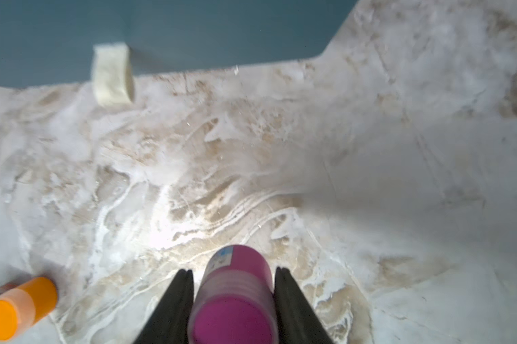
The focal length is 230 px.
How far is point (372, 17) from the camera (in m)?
0.184
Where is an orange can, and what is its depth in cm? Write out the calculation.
Location: (25, 303)
Endpoints: (10, 289), (32, 325)
Apparent span = √((32 − 10)² + (325 − 289)²) = 42 px
Physical span ≈ 3.3 cm
Depth = focal length × physical span ÷ apparent span = 230 × 3.3 ÷ 42 = 18.1 cm
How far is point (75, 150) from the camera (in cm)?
21.3
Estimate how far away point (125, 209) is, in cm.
20.5
